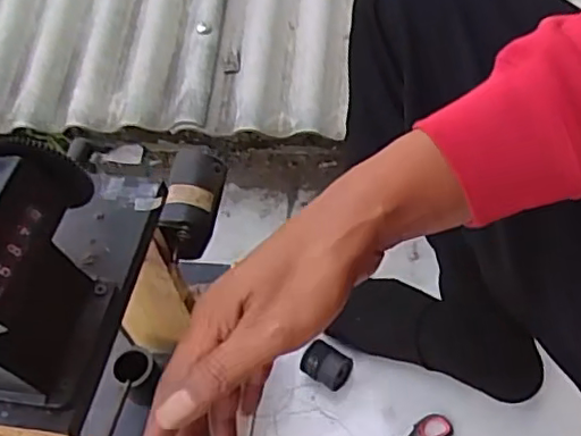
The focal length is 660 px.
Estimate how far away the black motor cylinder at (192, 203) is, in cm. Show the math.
Opposite edges: (204, 147), (178, 261)
True size: about 11.4 cm
Size in the image = sqrt((204 - 178)^2 + (261 - 147)^2) = 117 px
Distance from the camera = focal length * true size / size in the image = 660 * 11.4 / 117 = 64.3 cm
